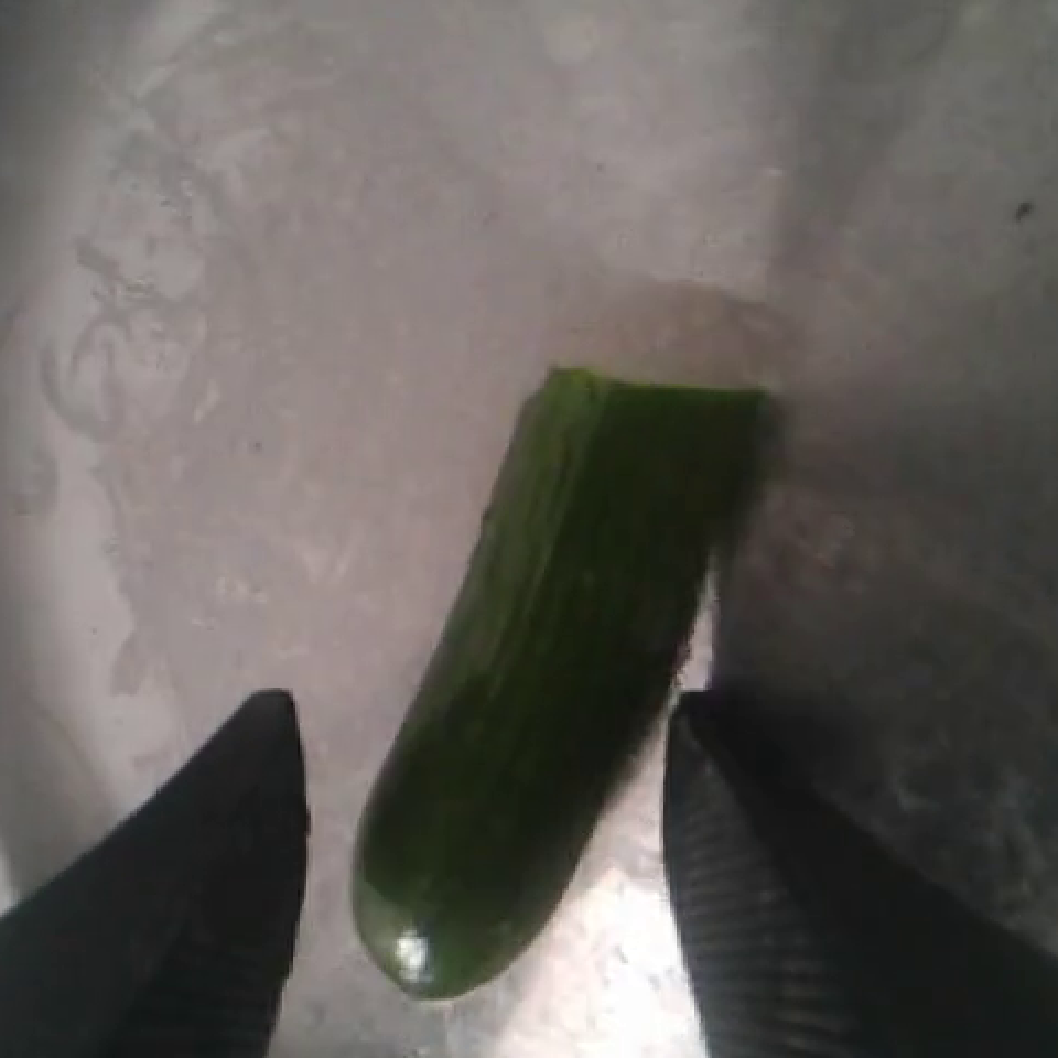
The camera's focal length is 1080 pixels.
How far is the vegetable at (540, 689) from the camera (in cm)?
11.2
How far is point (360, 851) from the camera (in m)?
0.103
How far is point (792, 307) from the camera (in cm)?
12.2
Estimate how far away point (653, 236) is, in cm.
12.9
